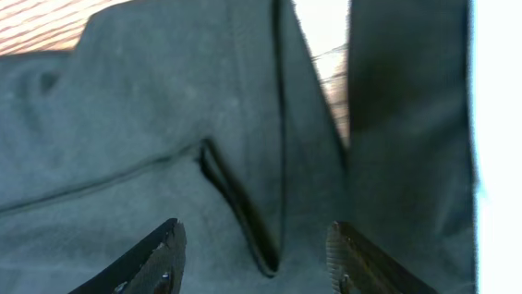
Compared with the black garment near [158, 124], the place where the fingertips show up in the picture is lower.
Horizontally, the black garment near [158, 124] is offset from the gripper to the left.
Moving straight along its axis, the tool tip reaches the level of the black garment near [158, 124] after 7.1 cm.
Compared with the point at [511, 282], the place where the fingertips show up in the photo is higher.
